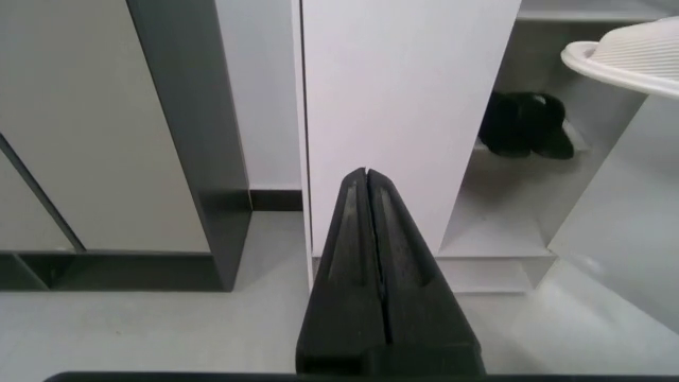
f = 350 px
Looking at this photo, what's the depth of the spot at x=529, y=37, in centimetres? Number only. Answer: 73.5
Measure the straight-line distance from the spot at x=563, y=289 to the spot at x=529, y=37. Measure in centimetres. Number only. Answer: 61.0
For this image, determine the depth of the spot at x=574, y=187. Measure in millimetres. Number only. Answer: 696
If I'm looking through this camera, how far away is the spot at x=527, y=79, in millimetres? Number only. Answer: 787
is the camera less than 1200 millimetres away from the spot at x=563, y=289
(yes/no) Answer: Yes.
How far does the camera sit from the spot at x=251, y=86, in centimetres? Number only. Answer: 82.7
